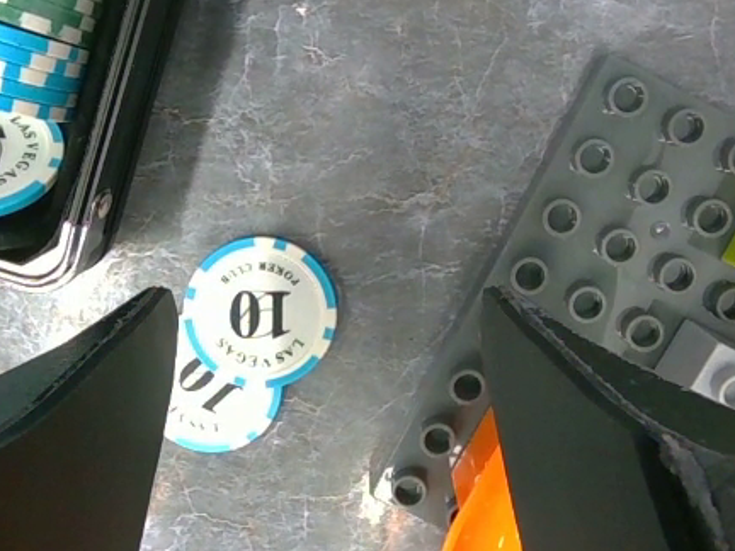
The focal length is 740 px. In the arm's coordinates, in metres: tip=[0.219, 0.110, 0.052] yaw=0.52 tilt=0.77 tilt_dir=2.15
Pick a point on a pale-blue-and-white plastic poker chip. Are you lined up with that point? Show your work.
Pale-blue-and-white plastic poker chip: at (261, 300)
Spot straight below the gripper: (340, 262)
Gap right in the picture ≈ -0.021 m
Gap up in the picture ≈ -0.010 m
Picture right, in the arm's axes = (cos(yaw), sin(yaw)) = (cos(0.52), sin(0.52)) = (0.868, 0.497)
Picture up, in the arm's axes = (-sin(yaw), cos(yaw)) = (-0.497, 0.868)
Move = gap right × picture right + gap up × picture up = -0.021 × (0.868, 0.497) + (-0.010) × (-0.497, 0.868) = (-0.013, -0.019) m
New position = tip + move = (0.219, 0.110) + (-0.013, -0.019) = (0.206, 0.091) m
Length of the move = √((-0.013)² + (-0.019)²) = 0.023 m
Lined up (within 0.02 m)? 0.023 ≥ 0.02, so no
